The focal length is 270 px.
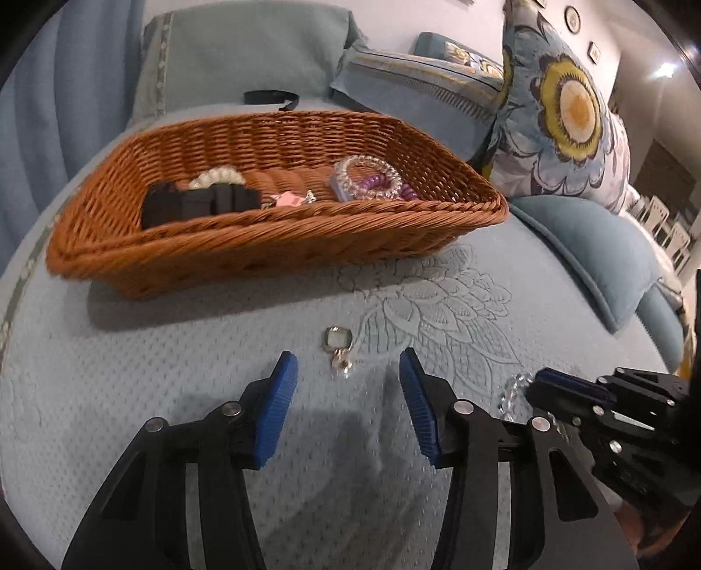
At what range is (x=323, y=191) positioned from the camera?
198mm

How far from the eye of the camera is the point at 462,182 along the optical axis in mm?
187

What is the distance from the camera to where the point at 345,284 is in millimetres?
167

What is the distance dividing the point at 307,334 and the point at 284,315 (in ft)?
0.056

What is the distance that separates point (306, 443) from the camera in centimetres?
10.2

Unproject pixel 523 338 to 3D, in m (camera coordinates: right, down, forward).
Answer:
(0.126, 0.035, 0.164)

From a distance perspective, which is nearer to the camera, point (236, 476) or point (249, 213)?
point (236, 476)

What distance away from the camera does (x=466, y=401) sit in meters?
0.077

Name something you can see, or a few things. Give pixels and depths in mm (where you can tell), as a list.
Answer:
- black band (270, 97)
- wicker basket (271, 239): 100 mm
- pearly white bracelet (217, 177)
- pale blue sofa cover (175, 395): 103 mm

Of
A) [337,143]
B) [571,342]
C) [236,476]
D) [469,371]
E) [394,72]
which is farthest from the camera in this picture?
[394,72]

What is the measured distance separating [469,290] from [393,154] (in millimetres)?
164

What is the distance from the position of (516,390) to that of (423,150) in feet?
0.698

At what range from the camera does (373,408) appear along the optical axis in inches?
4.62

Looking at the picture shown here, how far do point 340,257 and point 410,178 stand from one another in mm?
131

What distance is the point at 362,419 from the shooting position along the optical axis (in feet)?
0.371

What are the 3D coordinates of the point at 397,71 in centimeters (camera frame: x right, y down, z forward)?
(12.4, -57.6, 52.9)

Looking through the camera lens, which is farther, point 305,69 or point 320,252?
point 305,69

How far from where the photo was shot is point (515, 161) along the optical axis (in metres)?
0.318
